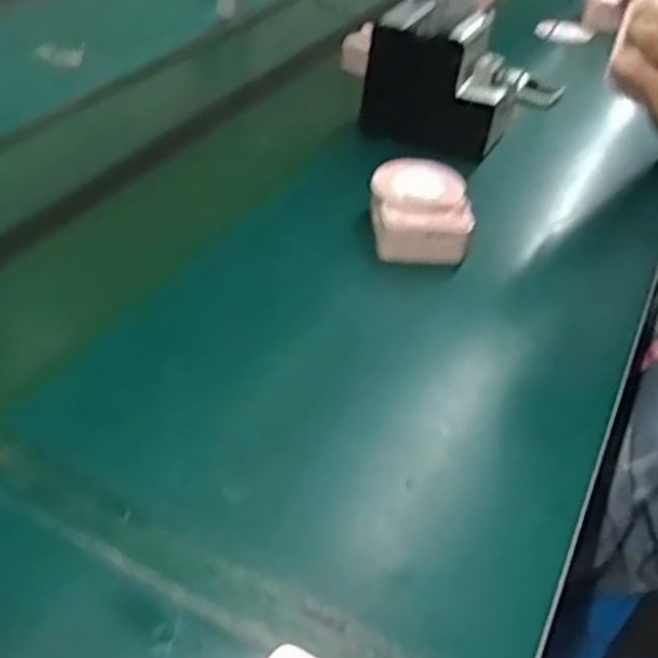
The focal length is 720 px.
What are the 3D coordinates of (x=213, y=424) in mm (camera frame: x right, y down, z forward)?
(-147, 121, 895)

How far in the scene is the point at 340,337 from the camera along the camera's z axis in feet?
2.95

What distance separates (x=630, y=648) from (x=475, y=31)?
3.485 feet

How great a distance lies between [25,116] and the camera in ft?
4.61

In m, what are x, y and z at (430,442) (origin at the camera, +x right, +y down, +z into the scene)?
(0.125, 0.144, 0.913)

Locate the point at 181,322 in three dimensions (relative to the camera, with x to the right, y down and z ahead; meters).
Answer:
(-0.184, -0.007, 0.891)

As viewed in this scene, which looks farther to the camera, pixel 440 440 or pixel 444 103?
pixel 444 103

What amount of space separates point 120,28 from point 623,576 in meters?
1.25

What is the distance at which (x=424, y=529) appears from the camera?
0.88 meters

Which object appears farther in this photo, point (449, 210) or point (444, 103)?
point (444, 103)

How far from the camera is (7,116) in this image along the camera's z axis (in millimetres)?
1398

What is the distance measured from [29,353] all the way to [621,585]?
2.539 feet

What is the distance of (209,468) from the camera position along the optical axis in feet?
2.92

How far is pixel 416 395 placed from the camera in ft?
3.00

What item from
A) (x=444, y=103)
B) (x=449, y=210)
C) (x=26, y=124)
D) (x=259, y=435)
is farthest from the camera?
(x=26, y=124)

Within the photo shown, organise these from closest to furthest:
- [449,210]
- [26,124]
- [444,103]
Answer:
[449,210] → [444,103] → [26,124]

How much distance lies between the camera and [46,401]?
0.86 metres

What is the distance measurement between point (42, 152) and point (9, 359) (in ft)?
2.27

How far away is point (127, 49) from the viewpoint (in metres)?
1.42

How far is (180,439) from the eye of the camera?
0.89 m

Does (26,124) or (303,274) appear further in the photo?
(26,124)

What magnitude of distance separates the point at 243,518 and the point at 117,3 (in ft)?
3.31

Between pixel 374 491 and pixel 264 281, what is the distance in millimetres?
292
